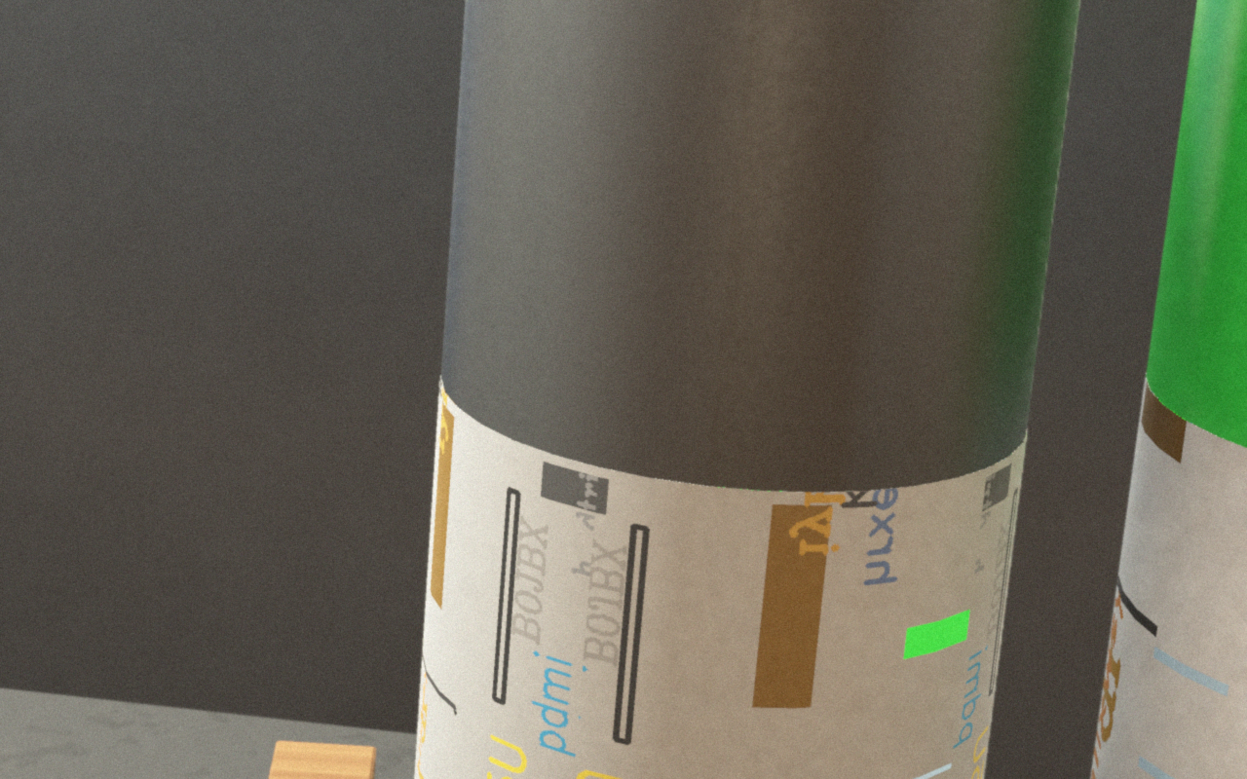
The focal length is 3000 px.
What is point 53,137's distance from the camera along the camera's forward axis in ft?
3.156

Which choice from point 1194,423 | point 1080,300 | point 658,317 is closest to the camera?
point 658,317

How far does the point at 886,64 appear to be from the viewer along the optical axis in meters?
0.393

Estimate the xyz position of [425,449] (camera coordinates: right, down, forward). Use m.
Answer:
(-0.065, 0.020, 0.981)

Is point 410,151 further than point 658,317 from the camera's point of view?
Yes

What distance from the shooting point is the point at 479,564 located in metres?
0.431

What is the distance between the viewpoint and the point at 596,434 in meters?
0.412

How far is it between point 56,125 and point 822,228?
0.603 m

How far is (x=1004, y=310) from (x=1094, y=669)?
581mm

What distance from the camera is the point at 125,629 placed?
3.310 feet

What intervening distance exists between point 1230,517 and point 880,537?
6.5 cm

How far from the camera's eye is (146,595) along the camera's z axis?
3.296 ft

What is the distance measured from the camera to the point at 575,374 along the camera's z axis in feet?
1.349

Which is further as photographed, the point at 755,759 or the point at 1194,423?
the point at 1194,423

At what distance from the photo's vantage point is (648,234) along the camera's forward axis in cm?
40.1

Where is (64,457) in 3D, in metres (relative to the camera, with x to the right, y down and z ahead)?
(-0.185, 0.022, 0.993)

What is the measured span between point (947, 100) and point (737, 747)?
95mm

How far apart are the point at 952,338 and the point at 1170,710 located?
0.087 m

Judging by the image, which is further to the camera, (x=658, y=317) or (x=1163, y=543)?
(x=1163, y=543)

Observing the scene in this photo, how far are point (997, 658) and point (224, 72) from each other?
55.1cm

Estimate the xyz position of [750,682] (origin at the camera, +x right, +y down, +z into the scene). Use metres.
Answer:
(0.018, 0.041, 0.417)

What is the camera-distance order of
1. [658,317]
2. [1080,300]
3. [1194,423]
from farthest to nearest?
[1080,300]
[1194,423]
[658,317]

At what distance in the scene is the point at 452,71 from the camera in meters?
0.944
